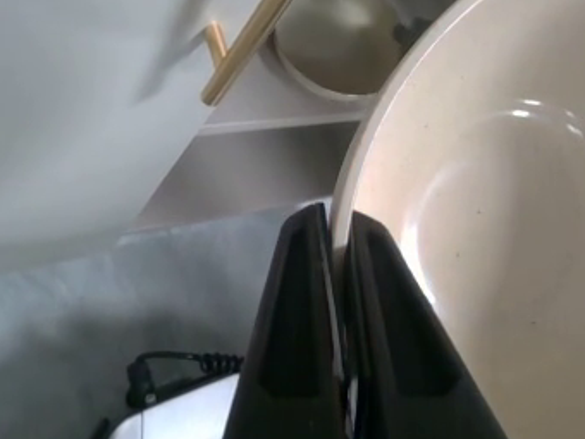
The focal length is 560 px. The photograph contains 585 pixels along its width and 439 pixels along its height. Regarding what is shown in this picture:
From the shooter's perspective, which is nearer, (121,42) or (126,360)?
(121,42)

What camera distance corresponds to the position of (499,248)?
0.520 feet

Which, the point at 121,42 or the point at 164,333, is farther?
the point at 164,333

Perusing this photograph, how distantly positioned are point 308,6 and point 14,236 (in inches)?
14.45

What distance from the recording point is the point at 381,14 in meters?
0.632

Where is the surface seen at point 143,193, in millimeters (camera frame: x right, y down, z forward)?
(-139, -24, 526)

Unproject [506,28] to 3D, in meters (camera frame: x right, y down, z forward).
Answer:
(0.047, -0.042, 0.126)

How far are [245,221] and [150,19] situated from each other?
0.683 m

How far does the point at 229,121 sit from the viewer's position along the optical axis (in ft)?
1.626

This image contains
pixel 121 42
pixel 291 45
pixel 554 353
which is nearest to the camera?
pixel 554 353

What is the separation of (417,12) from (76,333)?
1.952ft

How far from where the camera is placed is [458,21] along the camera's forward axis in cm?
11.5

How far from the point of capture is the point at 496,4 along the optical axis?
0.117 meters

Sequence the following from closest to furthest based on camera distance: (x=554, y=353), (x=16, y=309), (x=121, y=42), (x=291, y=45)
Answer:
1. (x=554, y=353)
2. (x=121, y=42)
3. (x=291, y=45)
4. (x=16, y=309)

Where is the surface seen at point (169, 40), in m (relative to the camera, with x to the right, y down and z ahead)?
(-0.061, -0.089, 0.286)

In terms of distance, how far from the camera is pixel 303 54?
0.566m

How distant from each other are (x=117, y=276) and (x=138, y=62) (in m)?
0.566

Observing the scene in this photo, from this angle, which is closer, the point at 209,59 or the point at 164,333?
the point at 209,59

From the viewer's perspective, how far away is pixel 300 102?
0.542 metres

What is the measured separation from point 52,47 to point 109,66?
0.035 meters

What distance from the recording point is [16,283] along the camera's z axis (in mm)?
737

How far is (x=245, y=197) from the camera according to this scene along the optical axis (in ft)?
2.616

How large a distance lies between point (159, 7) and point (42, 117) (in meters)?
0.107
